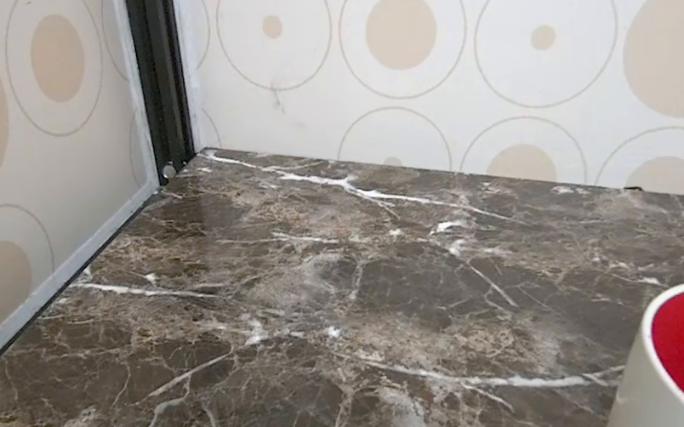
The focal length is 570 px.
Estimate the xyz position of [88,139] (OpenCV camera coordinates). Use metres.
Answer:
(-0.206, -0.055, 0.457)

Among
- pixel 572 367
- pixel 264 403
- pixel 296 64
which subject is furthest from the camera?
pixel 296 64

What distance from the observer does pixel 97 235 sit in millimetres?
475

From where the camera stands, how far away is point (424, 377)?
0.29m

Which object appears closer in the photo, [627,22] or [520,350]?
[520,350]

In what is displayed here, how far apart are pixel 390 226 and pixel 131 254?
0.18 m

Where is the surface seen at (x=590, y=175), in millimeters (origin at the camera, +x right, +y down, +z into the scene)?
(210, -29, 493)

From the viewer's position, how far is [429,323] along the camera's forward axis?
323mm

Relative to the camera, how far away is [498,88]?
18.95 inches

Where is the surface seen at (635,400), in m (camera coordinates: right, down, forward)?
(0.100, 0.060, 0.198)

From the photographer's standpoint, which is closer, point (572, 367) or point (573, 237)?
point (572, 367)

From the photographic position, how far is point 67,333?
1.029ft

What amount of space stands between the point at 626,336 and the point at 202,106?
1.318 feet

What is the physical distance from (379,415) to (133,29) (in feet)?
1.24

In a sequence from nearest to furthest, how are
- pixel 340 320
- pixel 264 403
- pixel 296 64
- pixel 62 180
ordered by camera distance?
pixel 264 403, pixel 340 320, pixel 62 180, pixel 296 64

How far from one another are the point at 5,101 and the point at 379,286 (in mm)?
270

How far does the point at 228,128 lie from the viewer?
0.55 metres

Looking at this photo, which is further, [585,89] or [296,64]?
[296,64]

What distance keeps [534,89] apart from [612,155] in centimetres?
8.4

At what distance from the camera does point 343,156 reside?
535 millimetres

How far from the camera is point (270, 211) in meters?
0.42

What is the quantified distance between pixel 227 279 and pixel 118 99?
0.23 metres

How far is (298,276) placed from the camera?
0.36 metres
